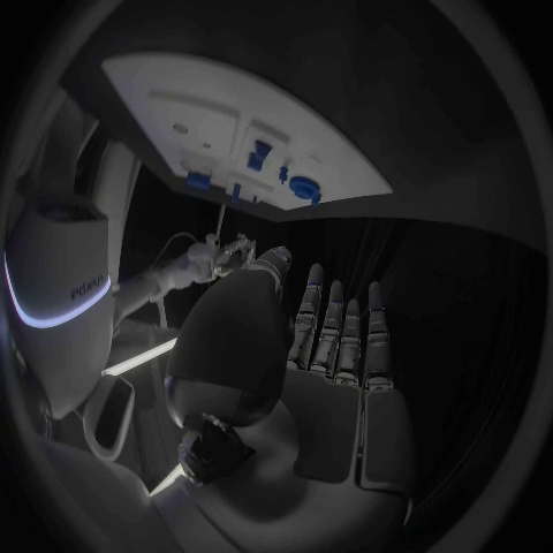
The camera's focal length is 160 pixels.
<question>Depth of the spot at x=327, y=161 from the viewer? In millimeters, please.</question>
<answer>Roughly 197 millimeters.</answer>
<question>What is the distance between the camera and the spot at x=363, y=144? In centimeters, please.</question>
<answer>Roughly 14.4 centimeters.</answer>
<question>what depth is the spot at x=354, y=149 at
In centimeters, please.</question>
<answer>Roughly 15.1 centimeters.</answer>
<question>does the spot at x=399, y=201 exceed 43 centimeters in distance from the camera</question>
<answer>No.</answer>
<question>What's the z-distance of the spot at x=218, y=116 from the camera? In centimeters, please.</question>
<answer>Roughly 13.7 centimeters.</answer>
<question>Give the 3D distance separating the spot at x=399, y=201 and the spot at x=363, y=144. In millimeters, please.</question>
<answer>Roughly 132 millimeters.</answer>
